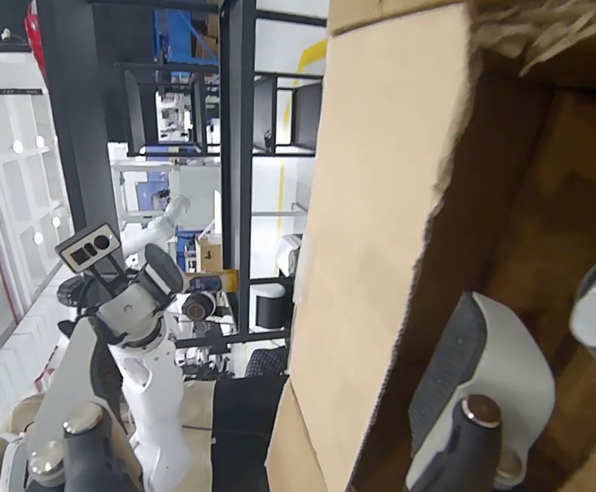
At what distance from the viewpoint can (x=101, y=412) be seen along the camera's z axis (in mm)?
74

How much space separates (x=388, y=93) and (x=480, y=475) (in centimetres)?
11.7

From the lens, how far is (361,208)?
15.1 centimetres

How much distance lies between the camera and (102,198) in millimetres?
794

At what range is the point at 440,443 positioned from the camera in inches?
2.63

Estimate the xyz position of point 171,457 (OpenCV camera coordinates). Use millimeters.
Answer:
(-223, 372, 586)

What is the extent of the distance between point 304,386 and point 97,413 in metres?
0.170

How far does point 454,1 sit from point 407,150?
42mm

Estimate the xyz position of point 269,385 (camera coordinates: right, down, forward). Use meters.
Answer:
(-0.086, 0.413, 1.005)

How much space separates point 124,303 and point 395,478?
312 mm

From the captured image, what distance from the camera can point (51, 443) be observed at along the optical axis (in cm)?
7.2

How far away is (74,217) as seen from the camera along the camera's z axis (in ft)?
2.200

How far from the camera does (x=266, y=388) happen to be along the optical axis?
993 mm

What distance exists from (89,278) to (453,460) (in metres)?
0.448

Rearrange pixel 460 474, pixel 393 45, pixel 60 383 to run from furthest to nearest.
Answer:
pixel 393 45 → pixel 60 383 → pixel 460 474

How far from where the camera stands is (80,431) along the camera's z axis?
0.227 feet

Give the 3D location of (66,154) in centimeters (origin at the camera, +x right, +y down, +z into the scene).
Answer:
(-41.4, -16.1, 63.6)

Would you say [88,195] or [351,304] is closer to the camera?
[351,304]

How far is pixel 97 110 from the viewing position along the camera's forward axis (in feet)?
2.642

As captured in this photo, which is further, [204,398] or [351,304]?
[204,398]

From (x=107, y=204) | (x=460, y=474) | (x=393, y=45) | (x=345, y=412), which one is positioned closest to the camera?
(x=460, y=474)

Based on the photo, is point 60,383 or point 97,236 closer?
point 60,383

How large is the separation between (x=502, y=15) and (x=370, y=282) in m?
0.096
